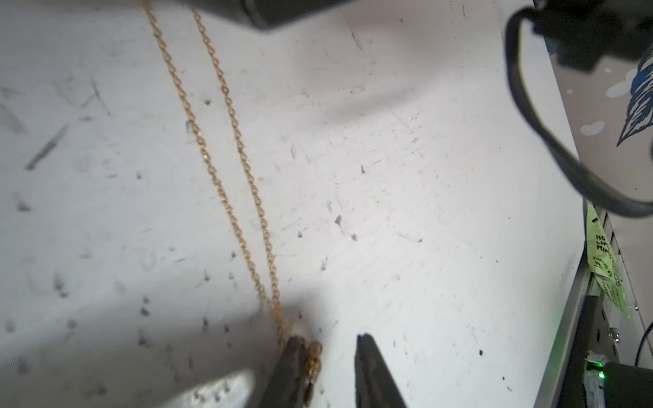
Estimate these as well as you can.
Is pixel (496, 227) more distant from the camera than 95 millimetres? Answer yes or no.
Yes.
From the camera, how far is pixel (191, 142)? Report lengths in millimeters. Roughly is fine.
88
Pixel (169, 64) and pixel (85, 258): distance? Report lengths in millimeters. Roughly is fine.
51
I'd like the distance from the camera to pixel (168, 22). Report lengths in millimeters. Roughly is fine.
86
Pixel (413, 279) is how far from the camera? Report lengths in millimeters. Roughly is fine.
146
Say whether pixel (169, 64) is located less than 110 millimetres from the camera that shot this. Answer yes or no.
Yes.
